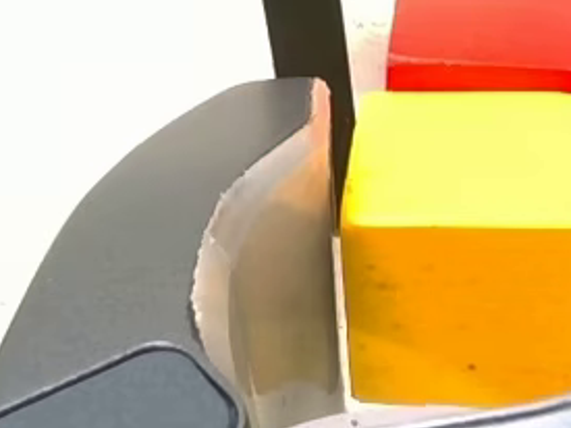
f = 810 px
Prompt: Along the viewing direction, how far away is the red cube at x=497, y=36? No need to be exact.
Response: 0.15 m

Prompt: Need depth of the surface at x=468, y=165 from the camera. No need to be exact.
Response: 0.12 m

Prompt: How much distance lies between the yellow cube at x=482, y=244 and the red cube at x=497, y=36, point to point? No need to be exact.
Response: 0.06 m

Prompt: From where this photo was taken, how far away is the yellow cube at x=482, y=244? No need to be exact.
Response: 0.11 m

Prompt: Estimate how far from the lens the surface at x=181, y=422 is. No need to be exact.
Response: 0.07 m

